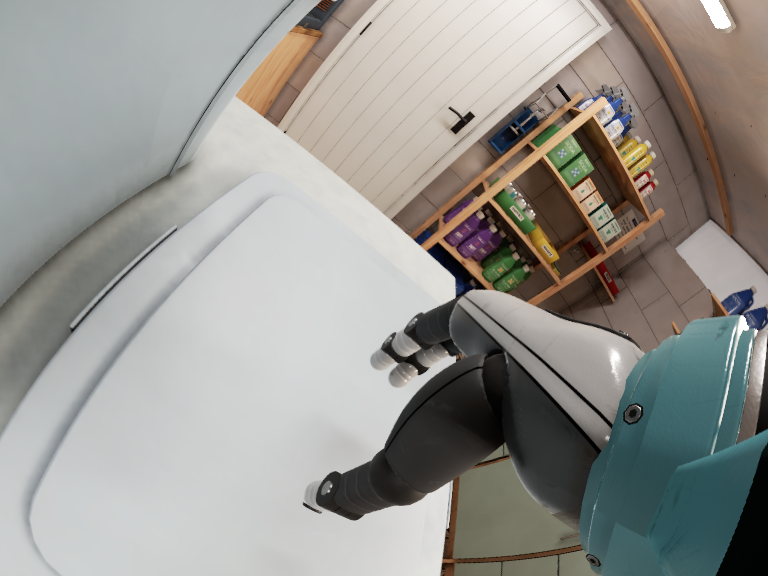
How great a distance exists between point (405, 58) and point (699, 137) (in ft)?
5.89

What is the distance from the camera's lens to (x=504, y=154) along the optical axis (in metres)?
1.59

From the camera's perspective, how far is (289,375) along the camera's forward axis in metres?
0.21

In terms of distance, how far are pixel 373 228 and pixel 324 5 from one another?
1.60m

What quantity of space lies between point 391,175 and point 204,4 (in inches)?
67.39

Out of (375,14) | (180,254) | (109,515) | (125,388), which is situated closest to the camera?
(109,515)

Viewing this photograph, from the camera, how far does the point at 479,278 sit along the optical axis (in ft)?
5.86

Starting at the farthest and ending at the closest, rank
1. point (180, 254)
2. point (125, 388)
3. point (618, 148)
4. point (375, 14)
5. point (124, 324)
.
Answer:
point (618, 148)
point (375, 14)
point (180, 254)
point (124, 324)
point (125, 388)

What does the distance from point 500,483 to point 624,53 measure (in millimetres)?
2356

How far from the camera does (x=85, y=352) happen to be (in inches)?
4.72

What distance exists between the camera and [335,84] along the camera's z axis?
4.719 ft

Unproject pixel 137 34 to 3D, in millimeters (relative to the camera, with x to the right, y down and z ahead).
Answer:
(-116, -119, 80)

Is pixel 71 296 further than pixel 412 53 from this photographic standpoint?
No

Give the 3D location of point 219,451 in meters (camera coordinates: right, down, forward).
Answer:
(-0.094, 0.093, 0.146)

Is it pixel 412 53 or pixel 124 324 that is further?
pixel 412 53

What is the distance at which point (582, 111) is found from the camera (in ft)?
3.93

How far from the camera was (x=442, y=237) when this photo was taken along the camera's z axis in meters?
1.67

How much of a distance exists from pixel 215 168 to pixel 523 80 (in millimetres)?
1605

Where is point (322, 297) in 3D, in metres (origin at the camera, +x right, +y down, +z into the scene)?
(-0.054, 0.008, 0.272)

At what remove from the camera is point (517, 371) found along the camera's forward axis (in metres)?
0.07

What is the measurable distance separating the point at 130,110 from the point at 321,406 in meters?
0.24

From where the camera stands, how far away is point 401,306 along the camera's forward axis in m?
0.34

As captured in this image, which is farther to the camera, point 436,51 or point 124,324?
point 436,51
